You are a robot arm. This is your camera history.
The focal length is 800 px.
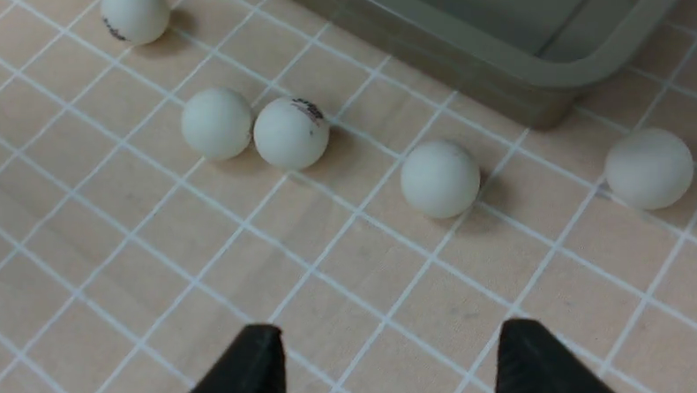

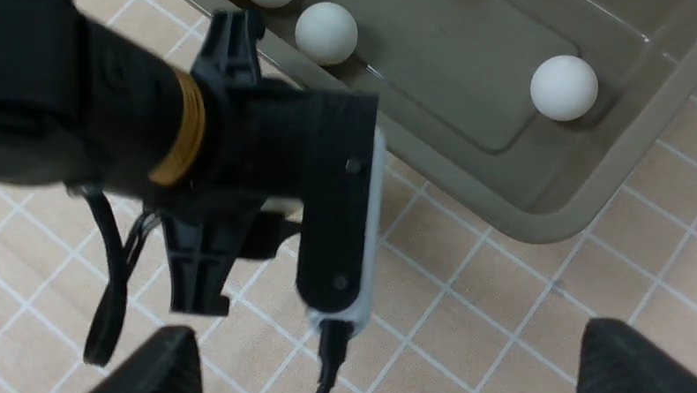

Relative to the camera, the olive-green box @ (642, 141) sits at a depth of 41.0 centimeters.
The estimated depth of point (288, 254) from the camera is 48.7 centimeters.
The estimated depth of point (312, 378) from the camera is 46.3 centimeters.
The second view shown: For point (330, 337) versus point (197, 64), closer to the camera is point (330, 337).
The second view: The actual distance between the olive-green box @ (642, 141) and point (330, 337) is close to 20.8 centimeters.
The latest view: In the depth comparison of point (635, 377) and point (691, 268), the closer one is point (635, 377).
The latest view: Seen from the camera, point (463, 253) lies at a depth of 48.4 centimeters.
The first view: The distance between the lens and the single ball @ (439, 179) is 39.0 centimeters.
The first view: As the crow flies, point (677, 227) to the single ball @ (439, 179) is 12.2 centimeters.
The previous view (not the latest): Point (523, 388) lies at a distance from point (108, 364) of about 34.0 centimeters.
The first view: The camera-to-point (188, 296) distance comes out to 41.6 centimeters.
